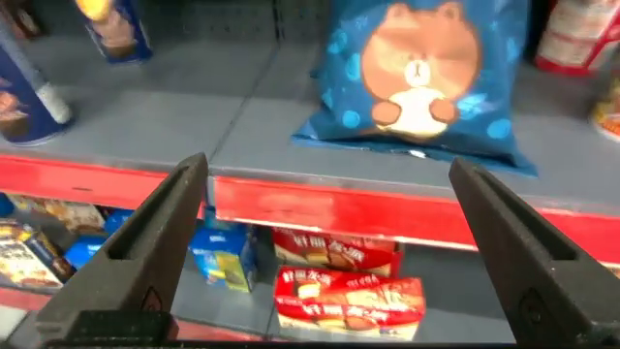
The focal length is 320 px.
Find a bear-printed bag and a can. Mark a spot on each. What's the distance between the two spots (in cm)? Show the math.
Bear-printed bag: pixel (417, 73), depth ≈ 23.8 cm
Can: pixel (114, 28), depth ≈ 41.9 cm
Difference across the image ≈ 35.9 cm
Depth difference = 41.9 − 23.8 = 18.1 cm
Straight-line distance = √(difference across the image² + depth difference²) = √(35.9² + 18.1²) = 40.2 cm
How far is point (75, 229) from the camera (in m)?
0.710
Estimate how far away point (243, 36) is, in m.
0.481
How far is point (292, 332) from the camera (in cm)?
57.2
